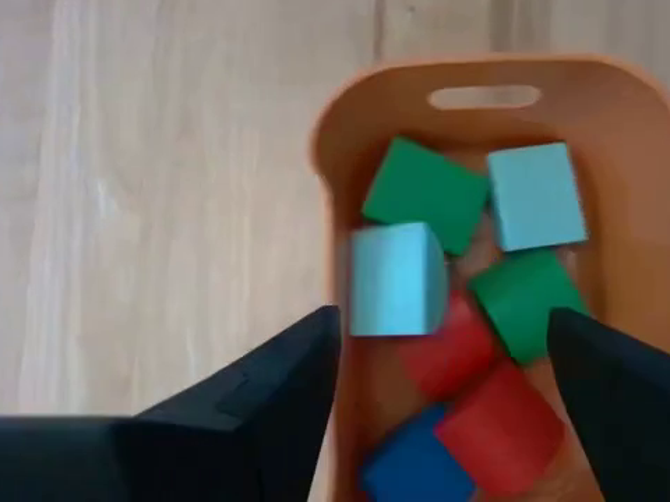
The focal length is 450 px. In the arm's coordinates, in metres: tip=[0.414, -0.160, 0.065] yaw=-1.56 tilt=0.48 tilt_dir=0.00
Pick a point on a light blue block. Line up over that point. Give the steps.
Light blue block: pixel (540, 221)
Going straight down, the gripper lands at: (434, 330)
Gap right in the image ≈ 0.038 m
Gap up in the image ≈ 0.037 m
Image right, in the arm's axes = (cos(yaw), sin(yaw)) = (cos(-1.56), sin(-1.56)) = (0.011, -1.000)
Image up, in the arm's axes = (-sin(yaw), cos(yaw)) = (1.000, 0.011)
Move = gap right × image right + gap up × image up = 0.038 × (0.011, -1.000) + 0.037 × (1.000, 0.011) = (0.037, -0.038) m
Goal = tip + move = (0.414, -0.160) + (0.037, -0.038) = (0.451, -0.198) m
Distance to move = √(0.037² + (-0.038)²) = 0.053 m
Lined up before the move (within 0.02 m)? 0.053 ≥ 0.02, so no
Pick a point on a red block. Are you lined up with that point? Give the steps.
Red block: pixel (500, 432)
Going straight down, the gripper lands at: (434, 330)
Gap right in the image ≈ 0.021 m
Gap up in the image ≈ -0.032 m
Image right, in the arm's axes = (cos(yaw), sin(yaw)) = (cos(-1.56), sin(-1.56)) = (0.011, -1.000)
Image up, in the arm's axes = (-sin(yaw), cos(yaw)) = (1.000, 0.011)
Move = gap right × image right + gap up × image up = 0.021 × (0.011, -1.000) + (-0.032) × (1.000, 0.011) = (-0.032, -0.021) m
Goal = tip + move = (0.414, -0.160) + (-0.032, -0.021) = (0.382, -0.181) m
Distance to move = √((-0.032)² + (-0.021)²) = 0.038 m
Lined up (within 0.02 m)? 0.038 ≥ 0.02, so no
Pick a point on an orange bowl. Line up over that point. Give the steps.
Orange bowl: pixel (605, 110)
Going straight down, the gripper lands at: (434, 330)
Gap right in the image ≈ 0.050 m
Gap up in the image ≈ 0.064 m
Image right, in the arm's axes = (cos(yaw), sin(yaw)) = (cos(-1.56), sin(-1.56)) = (0.011, -1.000)
Image up, in the arm's axes = (-sin(yaw), cos(yaw)) = (1.000, 0.011)
Move = gap right × image right + gap up × image up = 0.050 × (0.011, -1.000) + 0.064 × (1.000, 0.011) = (0.065, -0.049) m
Goal = tip + move = (0.414, -0.160) + (0.065, -0.049) = (0.479, -0.209) m
Distance to move = √(0.065² + (-0.049)²) = 0.081 m
Lined up before the move (within 0.02 m)? 0.081 ≥ 0.02, so no
